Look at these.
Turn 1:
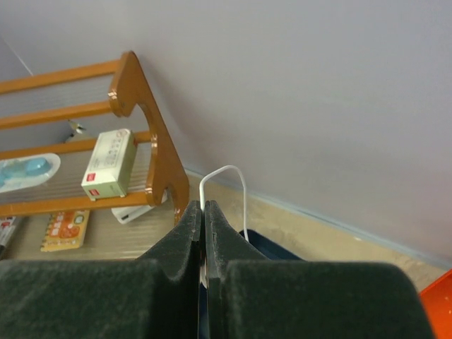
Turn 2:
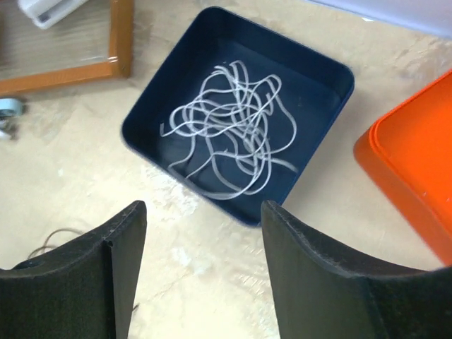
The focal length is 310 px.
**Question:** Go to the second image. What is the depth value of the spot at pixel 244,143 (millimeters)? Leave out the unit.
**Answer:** 352

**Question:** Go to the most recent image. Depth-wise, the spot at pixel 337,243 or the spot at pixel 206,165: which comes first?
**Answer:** spot at pixel 337,243

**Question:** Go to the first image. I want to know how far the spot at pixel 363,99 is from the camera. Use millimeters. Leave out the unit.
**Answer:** 319

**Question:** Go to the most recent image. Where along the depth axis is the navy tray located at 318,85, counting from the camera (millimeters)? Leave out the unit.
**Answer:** 361

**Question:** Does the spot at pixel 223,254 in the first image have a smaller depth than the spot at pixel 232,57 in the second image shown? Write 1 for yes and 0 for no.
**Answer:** 1

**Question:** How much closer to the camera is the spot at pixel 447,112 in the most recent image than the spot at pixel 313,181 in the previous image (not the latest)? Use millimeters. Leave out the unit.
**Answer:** 136

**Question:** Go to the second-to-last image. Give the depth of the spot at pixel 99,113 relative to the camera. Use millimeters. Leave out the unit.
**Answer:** 351

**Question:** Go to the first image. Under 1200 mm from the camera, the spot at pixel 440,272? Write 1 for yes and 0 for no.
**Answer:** 1

